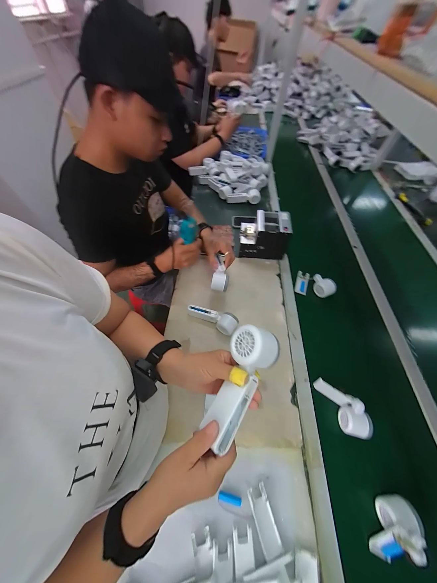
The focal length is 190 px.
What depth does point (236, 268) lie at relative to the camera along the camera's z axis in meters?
0.785

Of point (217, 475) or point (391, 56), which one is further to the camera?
point (391, 56)

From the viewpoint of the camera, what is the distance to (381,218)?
3.653 feet

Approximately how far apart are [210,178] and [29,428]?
1.119 m

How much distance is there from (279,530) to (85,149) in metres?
0.945

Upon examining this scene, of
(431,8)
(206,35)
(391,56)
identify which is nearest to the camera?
(431,8)

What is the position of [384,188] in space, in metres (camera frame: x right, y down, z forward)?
(0.912, -0.563, 1.065)

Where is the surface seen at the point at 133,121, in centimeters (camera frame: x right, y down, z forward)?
(-18.8, -37.5, 42.9)

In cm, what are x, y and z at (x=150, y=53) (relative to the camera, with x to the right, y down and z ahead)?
(-13.2, -46.3, 37.7)

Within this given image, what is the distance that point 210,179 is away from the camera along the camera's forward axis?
3.355 feet

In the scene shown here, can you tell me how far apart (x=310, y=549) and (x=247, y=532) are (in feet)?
0.392

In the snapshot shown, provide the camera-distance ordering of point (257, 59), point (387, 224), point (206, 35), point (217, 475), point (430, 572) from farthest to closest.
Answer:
point (257, 59) > point (206, 35) > point (387, 224) > point (430, 572) > point (217, 475)

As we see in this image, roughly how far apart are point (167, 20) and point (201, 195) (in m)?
0.677

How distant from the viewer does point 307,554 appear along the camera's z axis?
367 mm

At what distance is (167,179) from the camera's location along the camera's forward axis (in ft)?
2.471

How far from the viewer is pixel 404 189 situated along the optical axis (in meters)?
1.046

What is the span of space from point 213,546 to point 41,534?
391 millimetres

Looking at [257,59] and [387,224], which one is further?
[257,59]

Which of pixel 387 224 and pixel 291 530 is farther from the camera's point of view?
pixel 387 224

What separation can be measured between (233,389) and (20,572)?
22.6 centimetres

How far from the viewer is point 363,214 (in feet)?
3.930

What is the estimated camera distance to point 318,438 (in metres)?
0.480

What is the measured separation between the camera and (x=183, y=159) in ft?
3.609
